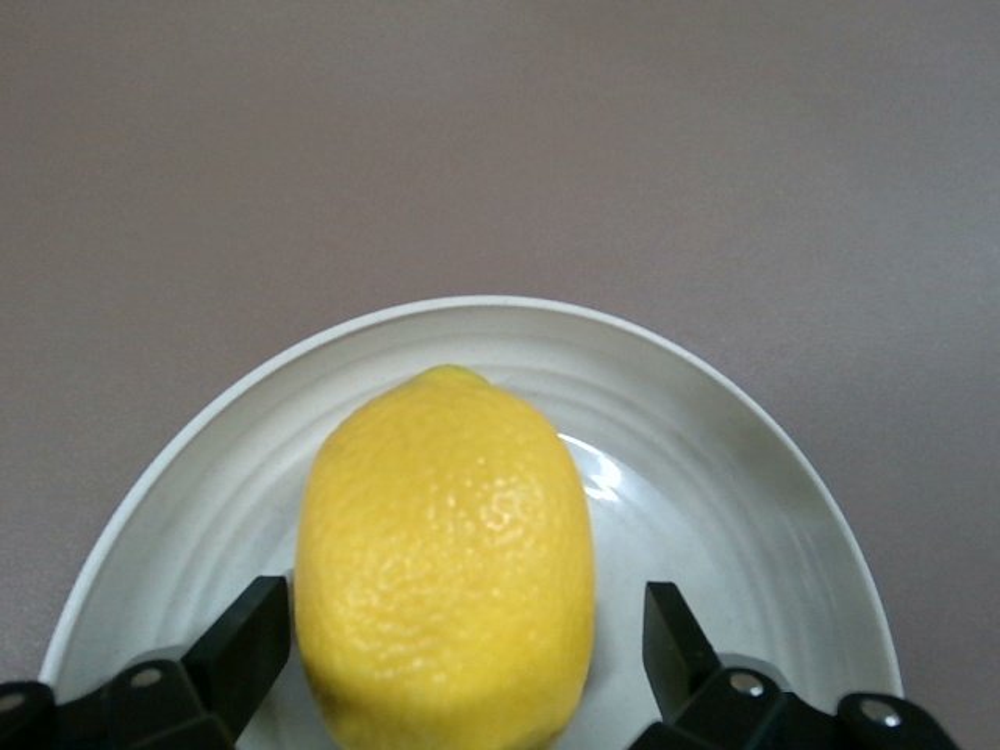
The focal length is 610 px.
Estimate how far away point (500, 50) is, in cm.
22.2
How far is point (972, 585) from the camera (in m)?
0.194
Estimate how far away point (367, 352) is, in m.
0.155
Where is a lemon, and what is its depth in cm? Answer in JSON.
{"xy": [446, 549], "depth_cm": 10.3}
